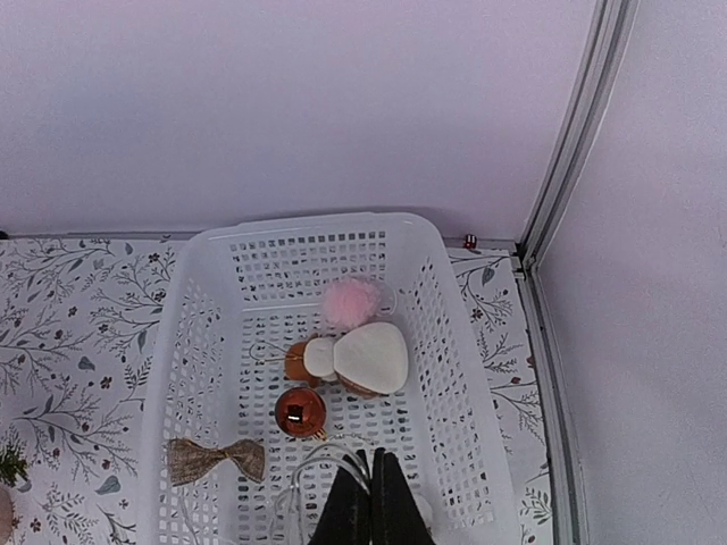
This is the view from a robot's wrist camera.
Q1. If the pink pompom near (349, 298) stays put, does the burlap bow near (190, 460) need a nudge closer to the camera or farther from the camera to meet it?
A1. farther

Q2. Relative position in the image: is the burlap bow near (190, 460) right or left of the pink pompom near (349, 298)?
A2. left

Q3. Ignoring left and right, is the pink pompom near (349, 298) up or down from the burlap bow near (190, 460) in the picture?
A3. up

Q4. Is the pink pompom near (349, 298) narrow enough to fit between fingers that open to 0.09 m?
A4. yes

